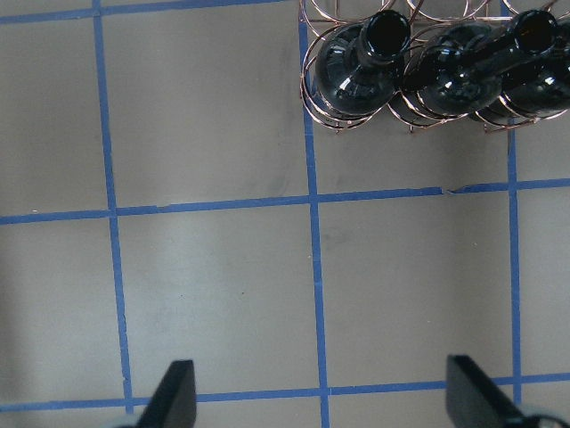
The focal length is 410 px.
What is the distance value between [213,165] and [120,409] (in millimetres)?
329

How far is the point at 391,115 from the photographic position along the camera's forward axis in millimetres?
486

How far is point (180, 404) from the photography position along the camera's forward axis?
0.126m

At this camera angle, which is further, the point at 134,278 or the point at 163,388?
the point at 134,278

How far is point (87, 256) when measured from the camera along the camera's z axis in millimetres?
504

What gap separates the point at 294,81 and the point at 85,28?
0.256 metres

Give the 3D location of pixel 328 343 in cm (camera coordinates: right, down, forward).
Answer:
(4.6, 16.3, 50.6)

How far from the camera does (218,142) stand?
1.614 ft

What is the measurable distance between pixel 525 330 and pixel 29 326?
0.612 meters

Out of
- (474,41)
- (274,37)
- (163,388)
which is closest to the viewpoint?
(163,388)

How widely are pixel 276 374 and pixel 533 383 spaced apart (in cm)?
31.8

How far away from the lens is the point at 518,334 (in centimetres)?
50.1

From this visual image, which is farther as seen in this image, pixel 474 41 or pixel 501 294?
pixel 501 294

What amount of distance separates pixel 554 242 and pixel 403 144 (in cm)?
21.7

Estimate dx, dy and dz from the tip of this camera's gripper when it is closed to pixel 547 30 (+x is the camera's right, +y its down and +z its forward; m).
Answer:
(0.137, -0.164, 0.076)

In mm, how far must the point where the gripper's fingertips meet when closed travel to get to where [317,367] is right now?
374

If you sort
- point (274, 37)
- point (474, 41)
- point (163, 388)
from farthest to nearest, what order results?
point (274, 37) > point (474, 41) > point (163, 388)

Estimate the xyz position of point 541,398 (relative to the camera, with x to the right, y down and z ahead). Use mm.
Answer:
(312, 231, 506)

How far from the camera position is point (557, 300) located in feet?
1.631

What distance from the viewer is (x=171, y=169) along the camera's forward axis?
1.625 feet

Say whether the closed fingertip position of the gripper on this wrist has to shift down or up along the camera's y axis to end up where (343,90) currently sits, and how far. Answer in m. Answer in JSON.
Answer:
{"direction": "up", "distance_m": 0.155}

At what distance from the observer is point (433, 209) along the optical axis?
493mm

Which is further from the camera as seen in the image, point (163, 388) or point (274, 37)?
point (274, 37)

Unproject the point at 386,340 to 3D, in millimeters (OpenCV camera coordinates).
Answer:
(118, 158, 504)

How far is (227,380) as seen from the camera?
512 millimetres

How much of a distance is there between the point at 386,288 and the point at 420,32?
11.93 inches

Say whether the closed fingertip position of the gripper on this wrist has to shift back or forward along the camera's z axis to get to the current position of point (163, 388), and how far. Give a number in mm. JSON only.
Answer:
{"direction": "back", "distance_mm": 37}
